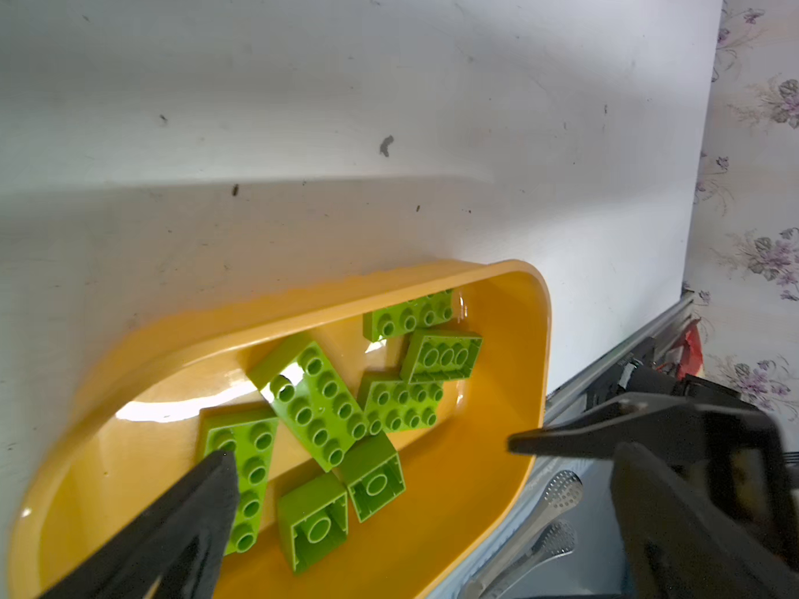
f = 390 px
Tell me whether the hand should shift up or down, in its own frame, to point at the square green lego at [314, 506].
Down
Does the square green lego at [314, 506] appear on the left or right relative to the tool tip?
Left
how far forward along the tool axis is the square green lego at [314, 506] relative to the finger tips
Roughly 6.3 cm
